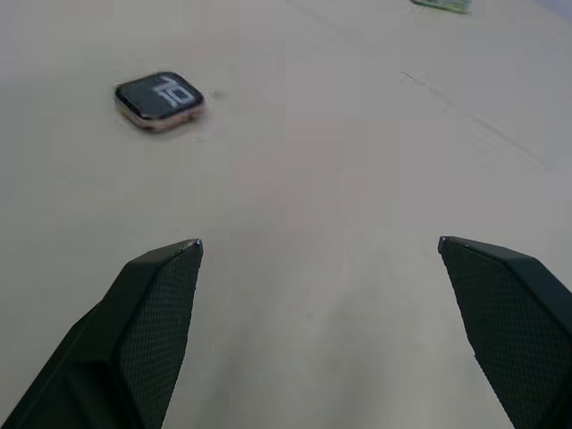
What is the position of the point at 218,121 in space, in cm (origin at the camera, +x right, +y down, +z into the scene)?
(-3.7, -5.1, 19.2)

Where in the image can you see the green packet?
(442, 4)

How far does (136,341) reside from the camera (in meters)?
0.06

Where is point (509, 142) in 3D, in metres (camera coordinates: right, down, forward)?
(0.166, -0.054, 0.260)

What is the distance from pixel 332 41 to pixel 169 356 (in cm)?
27.3

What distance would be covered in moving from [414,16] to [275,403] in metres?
0.39

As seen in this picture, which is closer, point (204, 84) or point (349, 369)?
point (349, 369)

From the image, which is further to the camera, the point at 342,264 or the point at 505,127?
the point at 505,127

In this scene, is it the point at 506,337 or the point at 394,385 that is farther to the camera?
the point at 394,385

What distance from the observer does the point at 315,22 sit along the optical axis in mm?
293

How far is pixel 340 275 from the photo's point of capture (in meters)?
0.15

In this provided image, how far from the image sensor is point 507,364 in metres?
0.07

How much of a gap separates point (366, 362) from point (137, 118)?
15.5cm

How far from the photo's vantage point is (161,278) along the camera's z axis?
7.2cm

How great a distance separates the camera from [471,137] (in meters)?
0.25

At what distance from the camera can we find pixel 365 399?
0.12 metres

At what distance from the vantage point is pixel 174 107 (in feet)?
0.59

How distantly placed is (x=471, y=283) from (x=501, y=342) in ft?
0.05
